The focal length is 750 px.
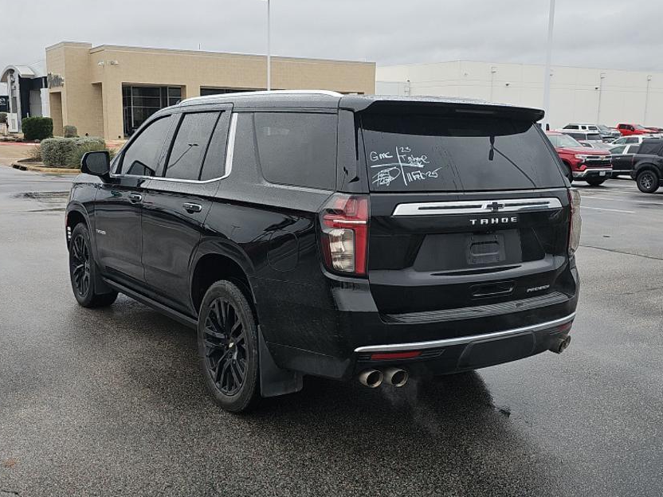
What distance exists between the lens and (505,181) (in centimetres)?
432

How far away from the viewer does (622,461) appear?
4153mm

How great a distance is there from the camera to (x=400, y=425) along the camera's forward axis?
455 cm

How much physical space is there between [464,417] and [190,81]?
158ft

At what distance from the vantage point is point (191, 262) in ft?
16.1

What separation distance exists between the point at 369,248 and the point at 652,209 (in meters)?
16.3

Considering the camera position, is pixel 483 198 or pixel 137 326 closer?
pixel 483 198

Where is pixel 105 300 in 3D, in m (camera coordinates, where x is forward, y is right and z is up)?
(7.01, -2.13, -0.49)

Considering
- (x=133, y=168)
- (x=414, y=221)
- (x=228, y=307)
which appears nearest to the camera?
(x=414, y=221)

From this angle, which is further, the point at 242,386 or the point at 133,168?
the point at 133,168

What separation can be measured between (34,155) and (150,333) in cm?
2841

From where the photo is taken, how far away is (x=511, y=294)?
430 cm

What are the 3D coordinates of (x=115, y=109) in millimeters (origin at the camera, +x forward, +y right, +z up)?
(48498, -14028, 9049)

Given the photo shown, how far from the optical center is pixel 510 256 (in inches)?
169

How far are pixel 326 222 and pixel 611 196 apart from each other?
19935 millimetres

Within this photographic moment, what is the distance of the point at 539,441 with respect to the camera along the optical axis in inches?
173

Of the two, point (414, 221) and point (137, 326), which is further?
point (137, 326)

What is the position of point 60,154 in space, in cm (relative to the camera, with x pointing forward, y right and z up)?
(2784, -1017, 354)

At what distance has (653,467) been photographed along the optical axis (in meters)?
4.08

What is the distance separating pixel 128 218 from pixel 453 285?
292 centimetres

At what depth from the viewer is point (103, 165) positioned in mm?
6266

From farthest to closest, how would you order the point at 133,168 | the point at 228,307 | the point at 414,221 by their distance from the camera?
the point at 133,168, the point at 228,307, the point at 414,221

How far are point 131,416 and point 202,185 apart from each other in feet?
5.04
